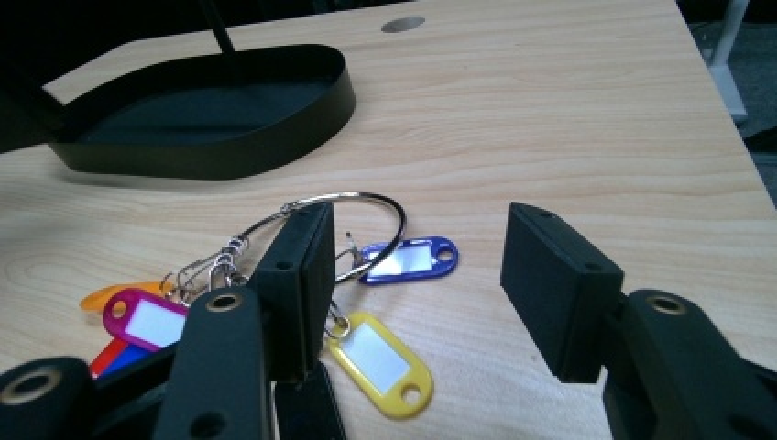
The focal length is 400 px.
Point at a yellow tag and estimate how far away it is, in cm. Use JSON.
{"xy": [389, 373], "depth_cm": 14.1}
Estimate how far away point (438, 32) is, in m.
0.393
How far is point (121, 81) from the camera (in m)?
0.409
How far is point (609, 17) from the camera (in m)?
0.334
